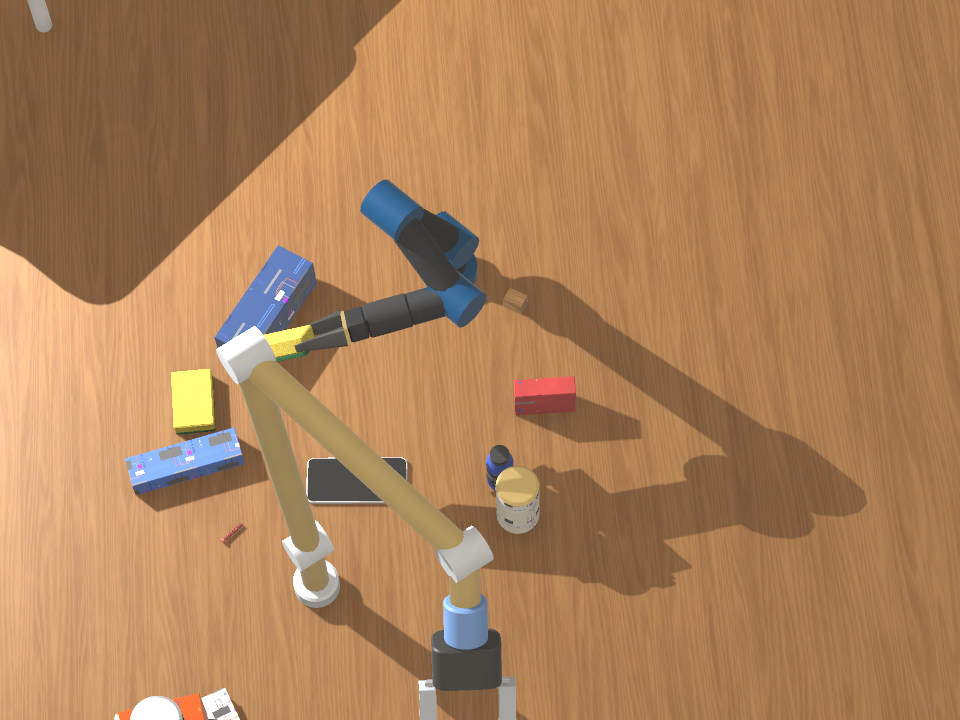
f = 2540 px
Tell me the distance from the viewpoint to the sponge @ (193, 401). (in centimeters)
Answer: approx. 400 centimetres
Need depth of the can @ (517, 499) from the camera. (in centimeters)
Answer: approx. 382 centimetres
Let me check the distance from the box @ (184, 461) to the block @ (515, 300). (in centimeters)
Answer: approx. 59 centimetres
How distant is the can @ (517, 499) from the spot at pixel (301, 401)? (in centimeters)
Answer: approx. 64 centimetres
